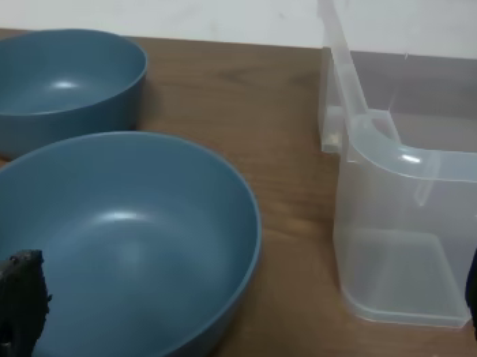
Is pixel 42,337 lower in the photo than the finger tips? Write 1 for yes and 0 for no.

1

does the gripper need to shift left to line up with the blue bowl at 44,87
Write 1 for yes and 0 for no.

1

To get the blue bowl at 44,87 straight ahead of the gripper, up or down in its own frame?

down

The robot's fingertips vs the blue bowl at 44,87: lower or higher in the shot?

lower

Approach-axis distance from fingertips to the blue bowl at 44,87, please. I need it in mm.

354

